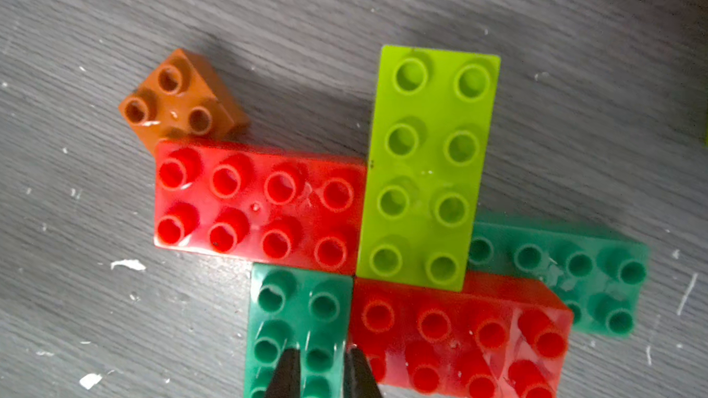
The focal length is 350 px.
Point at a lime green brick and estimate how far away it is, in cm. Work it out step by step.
Pixel: (429, 169)
Edges: (410, 284), (441, 51)
Size in pixels = √((441 - 410)² + (284 - 51)²) = 235 px
Physical size ≈ 6.0 cm
Depth = focal length × physical size / size in pixels = 350 × 6.0 / 235 = 8.9 cm
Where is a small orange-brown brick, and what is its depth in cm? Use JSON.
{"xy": [181, 97], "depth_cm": 12.3}
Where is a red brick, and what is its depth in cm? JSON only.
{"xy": [258, 206], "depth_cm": 10.8}
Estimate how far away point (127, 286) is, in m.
0.159
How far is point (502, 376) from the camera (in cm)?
10.4
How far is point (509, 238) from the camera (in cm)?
11.5
